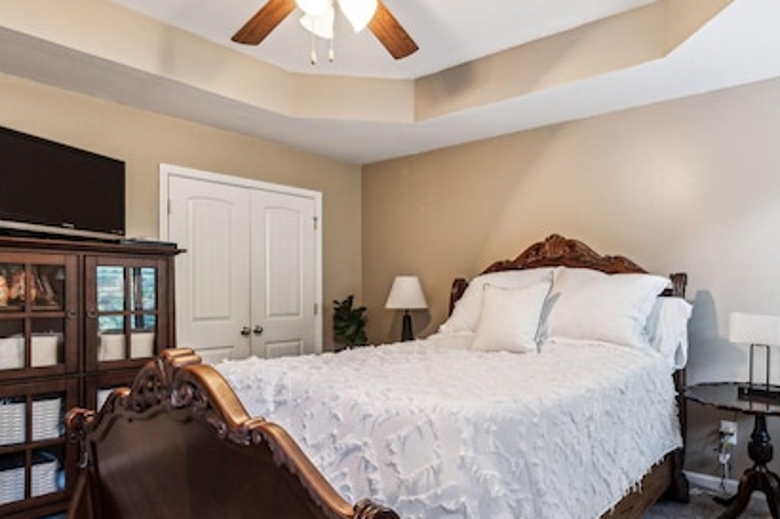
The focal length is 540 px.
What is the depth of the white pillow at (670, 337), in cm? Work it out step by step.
Opposite edges: (680, 298), (673, 369)
Actual size ≈ 39.3 cm
Size in the image = √((680 - 673)² + (369 - 298)²) = 71 px
Distance from the camera = focal length · actual size / size in the image = 540 · 39.3 / 71 = 298.9 cm
